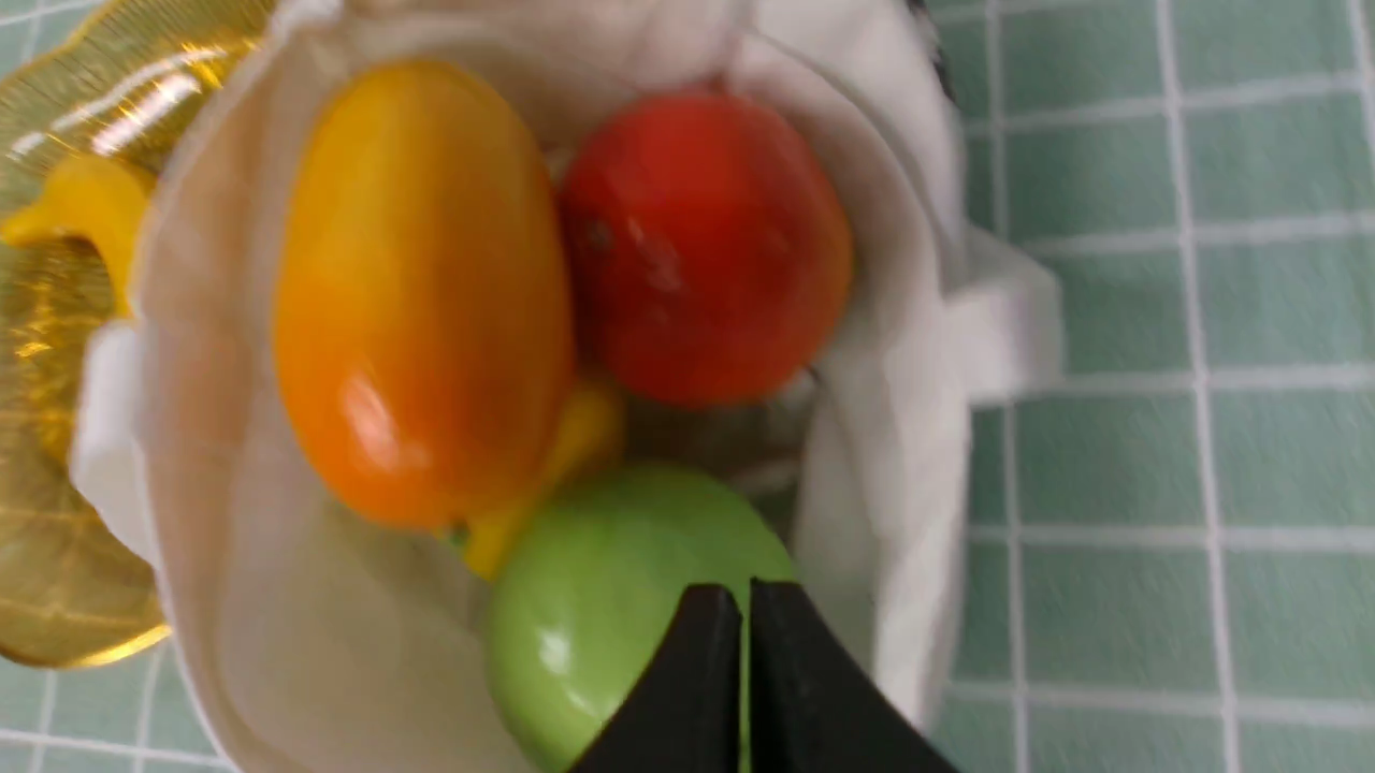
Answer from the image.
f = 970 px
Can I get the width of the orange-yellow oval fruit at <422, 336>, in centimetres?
Just about 5.9 cm.
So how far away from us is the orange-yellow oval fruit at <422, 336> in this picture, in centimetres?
18.2 cm or so.
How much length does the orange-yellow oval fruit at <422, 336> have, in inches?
close to 4.0 in
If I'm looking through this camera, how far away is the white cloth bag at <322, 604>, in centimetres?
It's 22.9 cm away.
